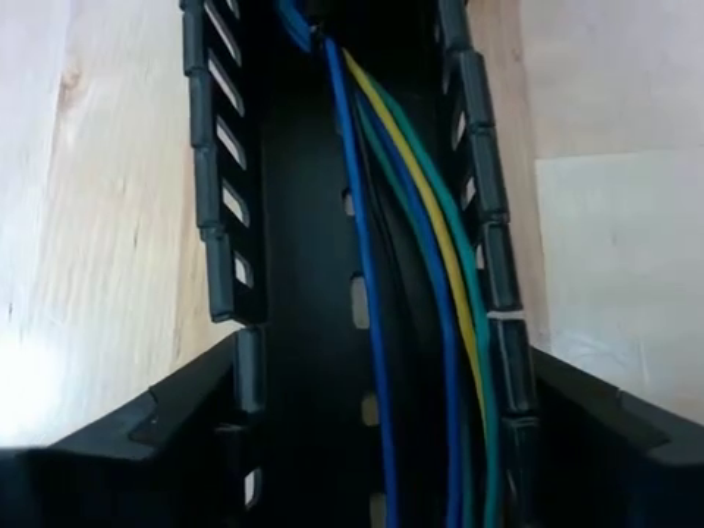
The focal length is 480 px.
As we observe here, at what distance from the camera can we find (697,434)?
2.51 inches

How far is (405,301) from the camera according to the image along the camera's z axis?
0.362 feet

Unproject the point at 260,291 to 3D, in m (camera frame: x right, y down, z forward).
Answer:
(-0.021, 0.006, 0.106)

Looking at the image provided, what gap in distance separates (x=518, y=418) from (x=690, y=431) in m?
0.02

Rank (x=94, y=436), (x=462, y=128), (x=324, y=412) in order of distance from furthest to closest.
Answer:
(x=324, y=412) > (x=462, y=128) > (x=94, y=436)

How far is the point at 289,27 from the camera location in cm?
11.4

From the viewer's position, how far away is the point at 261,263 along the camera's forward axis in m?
0.11

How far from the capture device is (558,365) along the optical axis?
87 mm

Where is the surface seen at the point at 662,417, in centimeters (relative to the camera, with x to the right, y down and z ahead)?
(4.3, 2.2, 6.8)

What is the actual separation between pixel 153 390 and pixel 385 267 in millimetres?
57

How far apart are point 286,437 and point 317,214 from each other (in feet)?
0.17

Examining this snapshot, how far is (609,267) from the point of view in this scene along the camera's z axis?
11.4 cm

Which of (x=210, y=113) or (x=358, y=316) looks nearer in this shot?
(x=210, y=113)

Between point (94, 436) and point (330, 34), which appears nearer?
point (94, 436)

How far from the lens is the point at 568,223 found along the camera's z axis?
0.12m

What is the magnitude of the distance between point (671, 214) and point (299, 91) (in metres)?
0.09

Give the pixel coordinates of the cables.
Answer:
[443, 298]

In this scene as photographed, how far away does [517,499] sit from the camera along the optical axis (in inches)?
3.13
